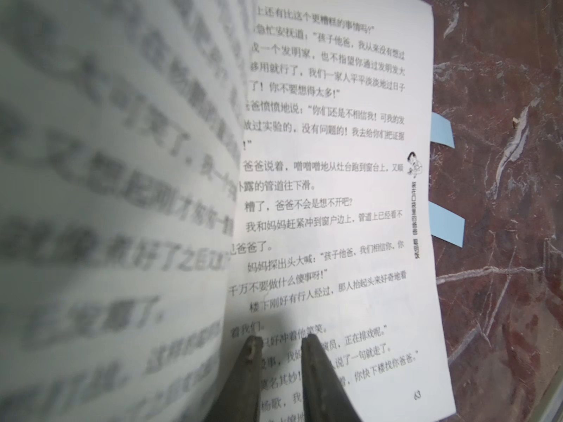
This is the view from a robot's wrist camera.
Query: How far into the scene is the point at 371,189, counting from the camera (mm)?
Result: 122 mm or so.
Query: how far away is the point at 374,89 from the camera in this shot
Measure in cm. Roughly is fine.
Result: It's 13 cm away.
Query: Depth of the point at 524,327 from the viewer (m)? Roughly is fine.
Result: It's roughly 0.19 m from the lens.
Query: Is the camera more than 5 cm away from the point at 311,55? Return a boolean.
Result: true
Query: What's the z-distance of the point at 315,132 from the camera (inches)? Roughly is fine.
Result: Maybe 5 in.
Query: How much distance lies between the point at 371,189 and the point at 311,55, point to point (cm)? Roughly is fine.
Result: Just about 7 cm.
